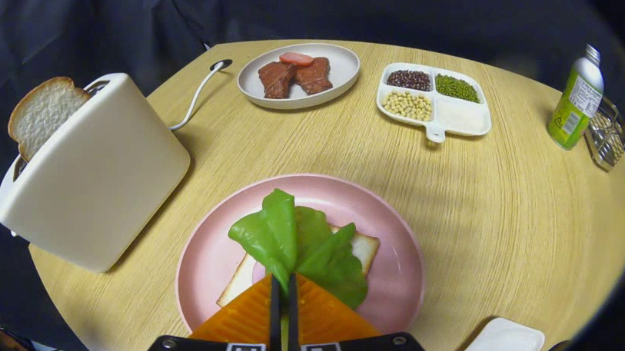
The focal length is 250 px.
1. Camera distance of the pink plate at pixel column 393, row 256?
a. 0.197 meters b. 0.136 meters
a. 0.197 meters
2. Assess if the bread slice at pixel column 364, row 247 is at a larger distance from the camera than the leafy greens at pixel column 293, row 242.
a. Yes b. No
a. Yes
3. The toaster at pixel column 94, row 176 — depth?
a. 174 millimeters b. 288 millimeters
a. 174 millimeters
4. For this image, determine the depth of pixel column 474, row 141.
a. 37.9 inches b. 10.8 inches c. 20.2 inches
b. 10.8 inches
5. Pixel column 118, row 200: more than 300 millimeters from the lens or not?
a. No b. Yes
a. No
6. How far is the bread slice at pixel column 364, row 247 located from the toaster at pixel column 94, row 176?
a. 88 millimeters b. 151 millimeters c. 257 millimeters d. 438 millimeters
c. 257 millimeters
